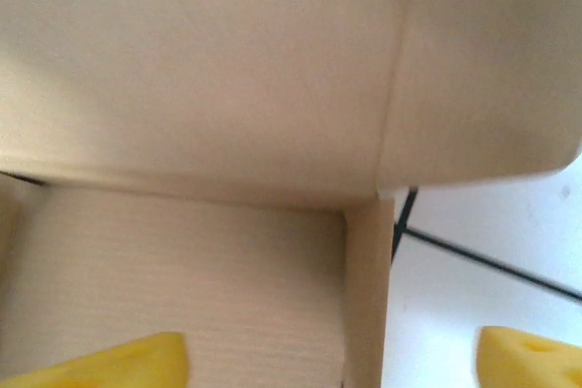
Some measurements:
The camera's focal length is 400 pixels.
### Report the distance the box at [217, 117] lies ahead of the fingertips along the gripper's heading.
3.6 cm

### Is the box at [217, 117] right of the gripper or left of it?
left

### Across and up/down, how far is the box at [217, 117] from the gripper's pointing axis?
3.0 cm left, then 4.6 cm up

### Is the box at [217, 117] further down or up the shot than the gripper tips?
up

